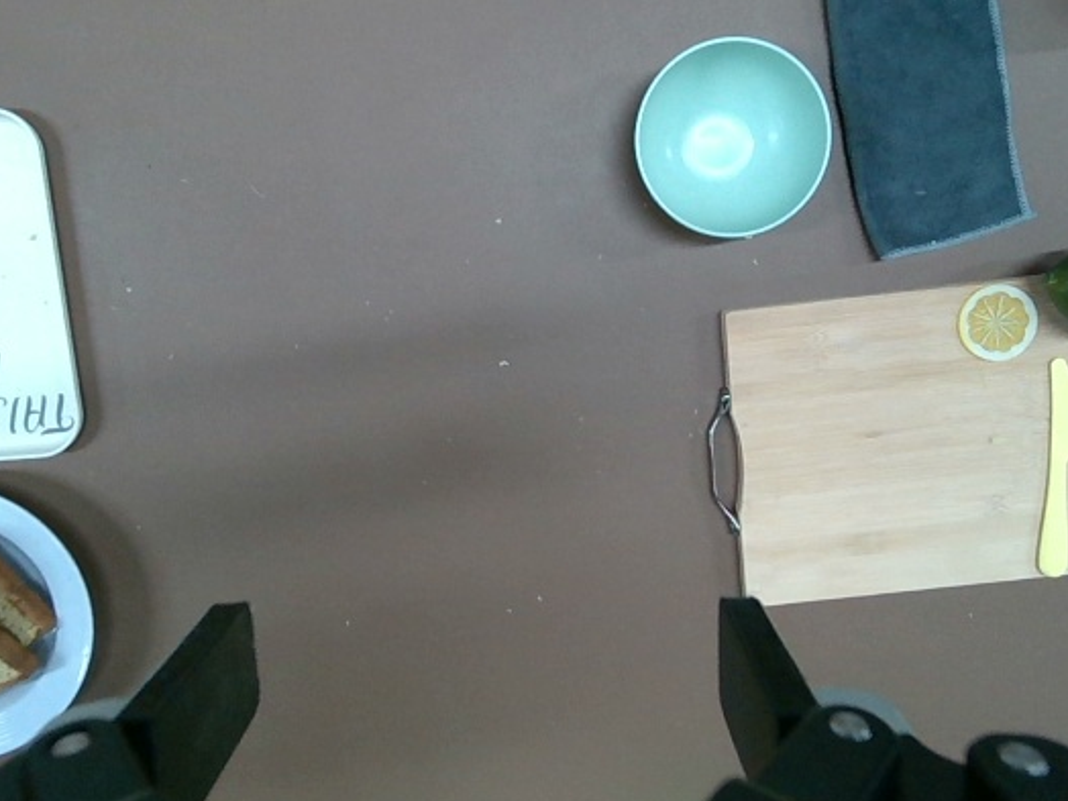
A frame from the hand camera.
Measured across, the pale green bowl comes to thirteen centimetres.
